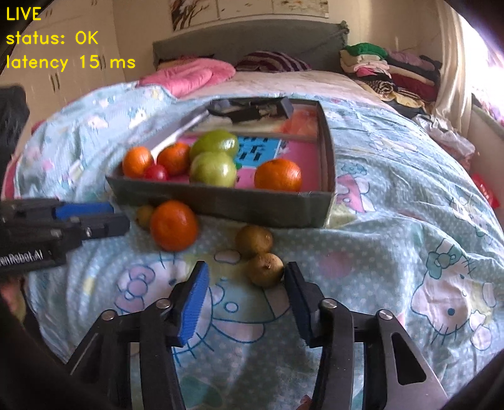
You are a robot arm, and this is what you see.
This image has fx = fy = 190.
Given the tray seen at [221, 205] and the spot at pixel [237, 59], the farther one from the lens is the spot at pixel [237, 59].
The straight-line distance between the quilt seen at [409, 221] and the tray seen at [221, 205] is 0.149 m.
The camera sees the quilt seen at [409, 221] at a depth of 0.113 m.
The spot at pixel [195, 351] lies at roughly 0.093 m from the camera.
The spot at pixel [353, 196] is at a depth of 0.165 m.
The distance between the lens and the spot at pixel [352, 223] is 0.136 m.
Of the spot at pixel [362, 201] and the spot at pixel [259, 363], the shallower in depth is the spot at pixel [259, 363].
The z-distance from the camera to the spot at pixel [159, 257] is 0.141 m.
